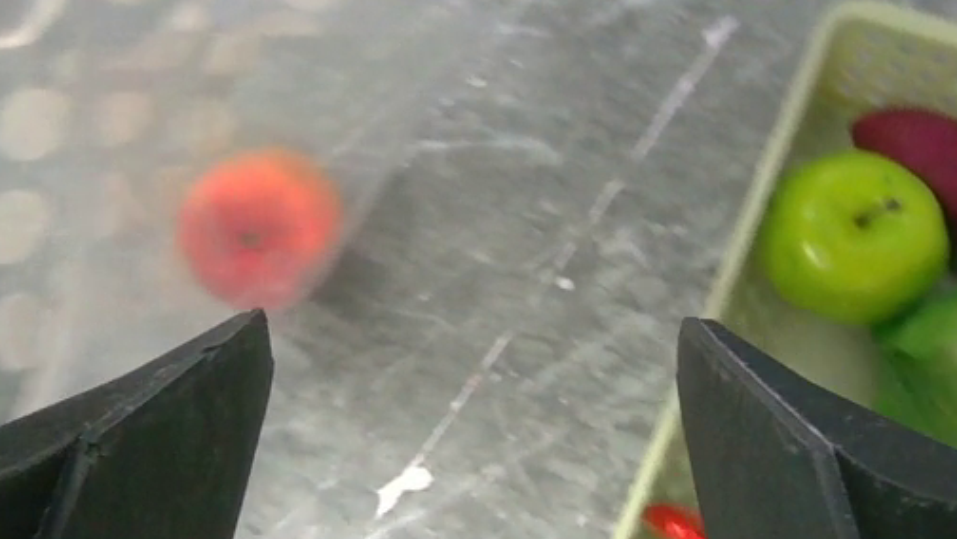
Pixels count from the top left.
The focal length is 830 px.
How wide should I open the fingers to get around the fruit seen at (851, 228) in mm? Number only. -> 76
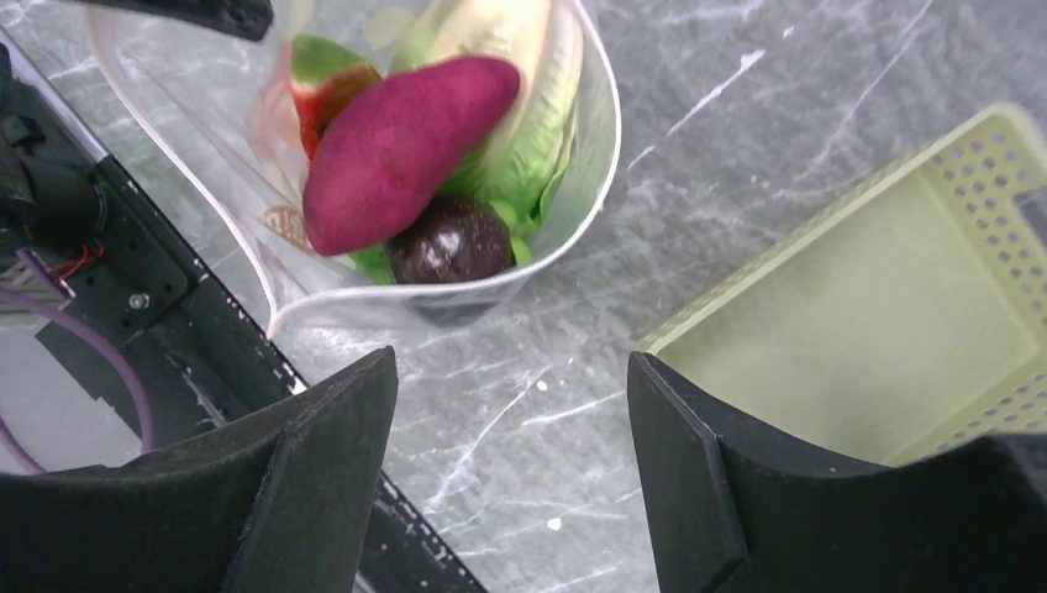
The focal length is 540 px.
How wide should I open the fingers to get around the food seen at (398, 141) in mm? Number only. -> 47
